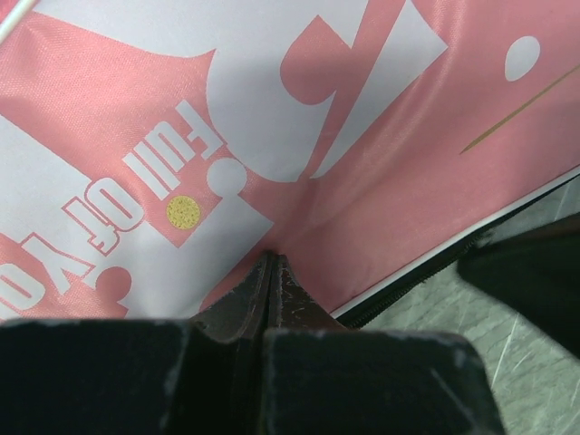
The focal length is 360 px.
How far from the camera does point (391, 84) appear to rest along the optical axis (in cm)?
13.9

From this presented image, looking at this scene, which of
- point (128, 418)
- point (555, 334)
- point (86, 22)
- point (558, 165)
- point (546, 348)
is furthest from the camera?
point (546, 348)

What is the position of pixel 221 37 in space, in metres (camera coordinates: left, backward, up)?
(0.023, -0.122, 0.063)

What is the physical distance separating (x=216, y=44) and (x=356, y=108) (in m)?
0.057

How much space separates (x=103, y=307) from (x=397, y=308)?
13.7 centimetres

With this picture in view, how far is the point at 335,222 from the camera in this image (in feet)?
0.504

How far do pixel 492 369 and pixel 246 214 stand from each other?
0.601ft

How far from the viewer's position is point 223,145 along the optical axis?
134 millimetres

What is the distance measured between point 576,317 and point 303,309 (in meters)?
0.113

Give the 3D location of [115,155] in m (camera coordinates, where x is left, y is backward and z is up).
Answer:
(0.062, -0.127, 0.023)

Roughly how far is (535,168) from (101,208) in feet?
0.614

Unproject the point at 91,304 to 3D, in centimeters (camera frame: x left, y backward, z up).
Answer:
(7.8, -13.8, -3.3)

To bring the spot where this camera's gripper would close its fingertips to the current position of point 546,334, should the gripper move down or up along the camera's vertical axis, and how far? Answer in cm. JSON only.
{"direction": "down", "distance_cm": 2.8}

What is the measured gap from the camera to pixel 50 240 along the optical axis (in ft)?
0.424

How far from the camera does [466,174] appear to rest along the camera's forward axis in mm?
157

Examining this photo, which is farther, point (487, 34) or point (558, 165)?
point (558, 165)

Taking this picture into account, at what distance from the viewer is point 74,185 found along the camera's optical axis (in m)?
0.127

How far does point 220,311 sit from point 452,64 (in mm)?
128

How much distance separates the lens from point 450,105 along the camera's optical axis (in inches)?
5.70

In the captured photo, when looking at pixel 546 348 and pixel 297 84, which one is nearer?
pixel 297 84

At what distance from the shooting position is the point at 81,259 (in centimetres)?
13.3

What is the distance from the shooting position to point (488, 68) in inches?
5.65

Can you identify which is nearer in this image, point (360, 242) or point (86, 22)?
point (86, 22)

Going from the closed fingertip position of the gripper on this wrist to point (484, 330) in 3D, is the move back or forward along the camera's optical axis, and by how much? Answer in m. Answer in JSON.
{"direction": "forward", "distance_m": 0.054}

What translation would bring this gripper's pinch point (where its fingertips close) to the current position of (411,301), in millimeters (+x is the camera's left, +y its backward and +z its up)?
(-70, -35, -25)

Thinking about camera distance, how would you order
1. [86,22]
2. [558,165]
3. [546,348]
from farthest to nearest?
[546,348] → [558,165] → [86,22]

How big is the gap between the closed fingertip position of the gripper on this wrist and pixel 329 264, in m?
0.026
